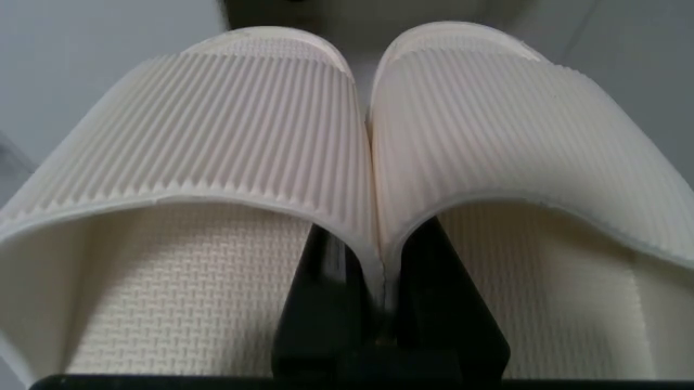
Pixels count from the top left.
Q: Say the depth of the surface at (58, 117).
A: approx. 33.5 cm
Q: Taking depth into account, what's the distance between the surface at (334, 28) and the surface at (80, 103)?
A: approx. 25.9 cm
Q: please estimate depth for the surface at (80, 103)
A: approx. 32.7 cm
Q: Distance of the surface at (334, 28) from the lens?
A: approx. 38.5 cm
